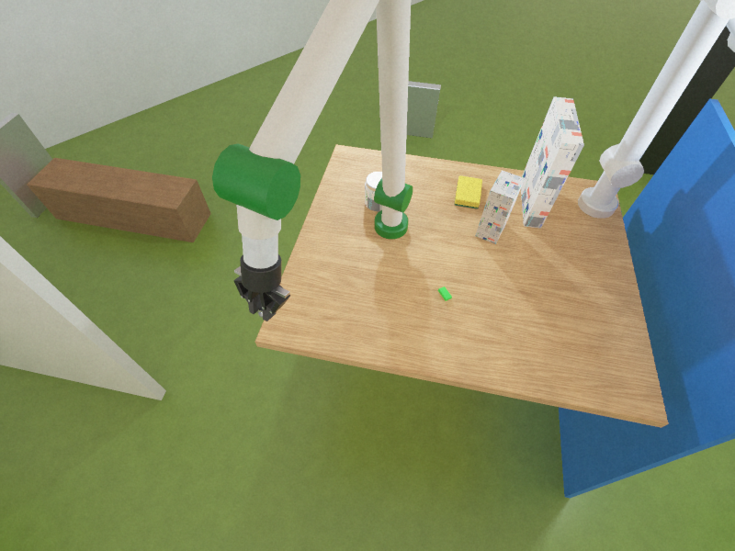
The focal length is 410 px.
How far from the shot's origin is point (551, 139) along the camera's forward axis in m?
1.063

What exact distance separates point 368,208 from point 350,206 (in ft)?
0.195

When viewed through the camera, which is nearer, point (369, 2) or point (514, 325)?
point (369, 2)

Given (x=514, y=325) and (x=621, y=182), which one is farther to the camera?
(x=621, y=182)

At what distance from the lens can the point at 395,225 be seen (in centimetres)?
115.8

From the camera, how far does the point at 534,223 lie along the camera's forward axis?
3.928 ft

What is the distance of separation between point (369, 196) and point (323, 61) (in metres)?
0.679

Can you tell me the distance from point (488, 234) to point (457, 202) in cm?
15.7

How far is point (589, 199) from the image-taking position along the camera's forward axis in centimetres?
123.2

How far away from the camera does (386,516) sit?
1.477m

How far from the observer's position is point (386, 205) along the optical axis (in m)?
1.091

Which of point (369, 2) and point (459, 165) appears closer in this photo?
point (369, 2)

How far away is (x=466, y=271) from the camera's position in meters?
1.112

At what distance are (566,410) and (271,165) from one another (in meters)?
1.609

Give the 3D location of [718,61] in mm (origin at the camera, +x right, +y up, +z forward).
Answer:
(1747, 1069, 2036)

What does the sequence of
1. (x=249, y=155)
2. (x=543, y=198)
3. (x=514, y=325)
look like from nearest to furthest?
(x=249, y=155) → (x=514, y=325) → (x=543, y=198)

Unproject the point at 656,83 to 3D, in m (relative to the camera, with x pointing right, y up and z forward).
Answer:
(0.672, 0.447, 0.950)

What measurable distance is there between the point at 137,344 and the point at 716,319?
6.826 ft

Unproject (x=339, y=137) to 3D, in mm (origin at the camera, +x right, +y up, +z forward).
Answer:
(-192, 948, 2800)

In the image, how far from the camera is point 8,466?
1562mm

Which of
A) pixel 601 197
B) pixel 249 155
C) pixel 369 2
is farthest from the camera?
pixel 601 197

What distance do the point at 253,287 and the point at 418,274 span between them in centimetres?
58.9

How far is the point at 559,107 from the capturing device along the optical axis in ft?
3.492
